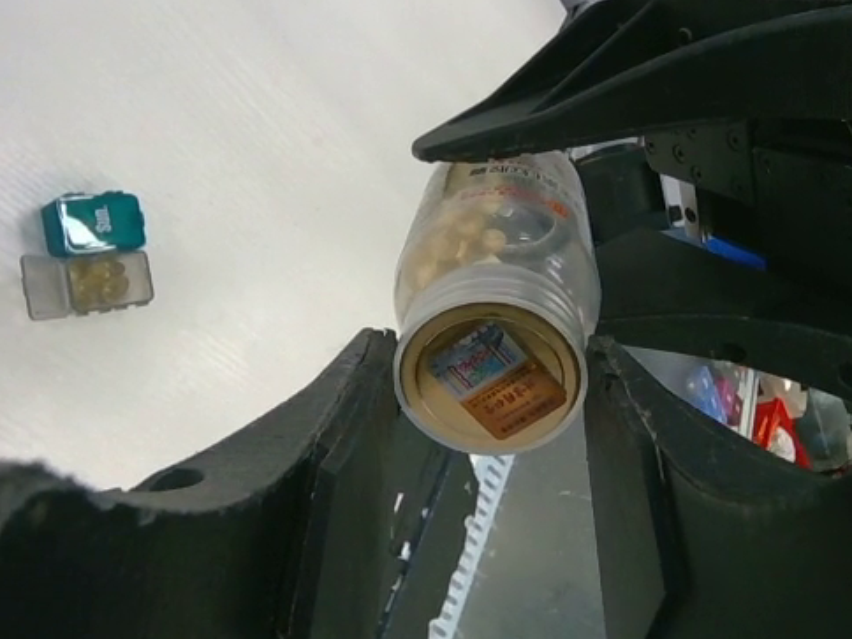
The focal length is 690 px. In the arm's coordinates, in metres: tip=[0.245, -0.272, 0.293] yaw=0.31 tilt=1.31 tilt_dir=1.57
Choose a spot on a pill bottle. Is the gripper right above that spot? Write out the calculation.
Pill bottle: pixel (497, 289)
Spot straight below the gripper: (489, 341)
Gap right in the image ≈ -0.012 m
Gap up in the image ≈ 0.007 m
Image right, in the arm's axes = (cos(yaw), sin(yaw)) = (cos(0.31), sin(0.31)) = (0.952, 0.305)
Image up, in the arm's axes = (-sin(yaw), cos(yaw)) = (-0.305, 0.952)
Move = gap right · image right + gap up · image up = -0.012 · (0.952, 0.305) + 0.007 · (-0.305, 0.952) = (-0.014, 0.003) m
Target = tip + move = (0.245, -0.272) + (-0.014, 0.003) = (0.231, -0.269) m
Distance to move = √((-0.014)² + 0.003²) = 0.014 m
Lined up (within 0.02 m)? 0.014 < 0.02, so yes
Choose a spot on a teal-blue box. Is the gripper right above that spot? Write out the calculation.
Teal-blue box: pixel (83, 226)
Spot straight below the gripper: (489, 341)
Gap right in the image ≈ -0.006 m
Gap up in the image ≈ 0.083 m
Image right, in the arm's axes = (cos(yaw), sin(yaw)) = (cos(0.31), sin(0.31)) = (0.952, 0.305)
Image up, in the arm's axes = (-sin(yaw), cos(yaw)) = (-0.305, 0.952)
Move = gap right · image right + gap up · image up = -0.006 · (0.952, 0.305) + 0.083 · (-0.305, 0.952) = (-0.031, 0.077) m
Target = tip + move = (0.245, -0.272) + (-0.031, 0.077) = (0.214, -0.195) m
Distance to move = √((-0.031)² + 0.077²) = 0.083 m
Lined up (within 0.02 m)? 0.083 ≥ 0.02, so no
